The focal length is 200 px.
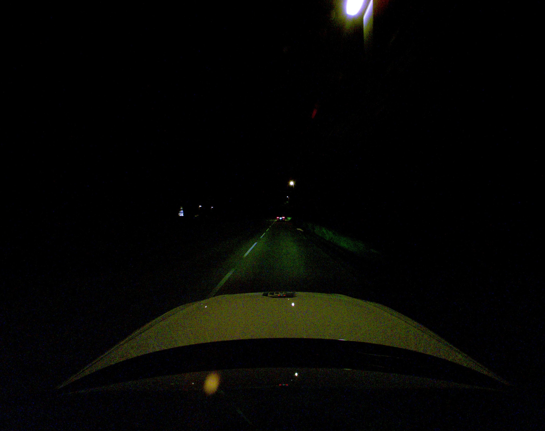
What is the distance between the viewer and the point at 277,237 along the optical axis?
1405 centimetres

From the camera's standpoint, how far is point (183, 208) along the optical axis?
14.1 meters

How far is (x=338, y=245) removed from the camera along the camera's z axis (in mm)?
8650

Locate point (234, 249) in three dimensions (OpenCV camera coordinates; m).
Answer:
(-1.96, 1.62, 9.49)

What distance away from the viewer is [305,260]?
22.3 feet

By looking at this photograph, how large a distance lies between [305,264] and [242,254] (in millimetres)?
2850

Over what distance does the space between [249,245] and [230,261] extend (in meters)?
3.88

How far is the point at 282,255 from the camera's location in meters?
7.76

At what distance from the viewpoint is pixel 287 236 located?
14730mm

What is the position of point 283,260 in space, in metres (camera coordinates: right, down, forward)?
(0.26, 1.56, 6.97)

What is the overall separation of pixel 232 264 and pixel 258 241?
18.8 ft

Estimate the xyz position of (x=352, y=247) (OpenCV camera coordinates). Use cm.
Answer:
(265, 113, 713)

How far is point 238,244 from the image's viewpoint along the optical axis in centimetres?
1137

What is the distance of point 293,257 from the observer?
7404mm

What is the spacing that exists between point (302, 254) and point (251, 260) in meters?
2.14

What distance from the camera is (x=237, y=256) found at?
7788mm
